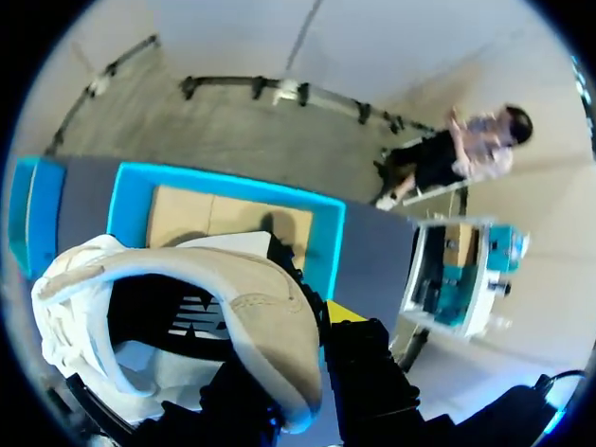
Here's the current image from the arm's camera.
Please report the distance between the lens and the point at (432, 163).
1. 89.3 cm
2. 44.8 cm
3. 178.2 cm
1
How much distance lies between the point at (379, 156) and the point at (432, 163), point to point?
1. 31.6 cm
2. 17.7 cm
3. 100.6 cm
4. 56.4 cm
4
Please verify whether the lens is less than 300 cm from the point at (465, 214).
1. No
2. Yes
2
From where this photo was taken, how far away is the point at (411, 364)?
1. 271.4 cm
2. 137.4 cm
2
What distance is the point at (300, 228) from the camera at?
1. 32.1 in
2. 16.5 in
2
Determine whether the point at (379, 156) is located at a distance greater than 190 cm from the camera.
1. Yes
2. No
2
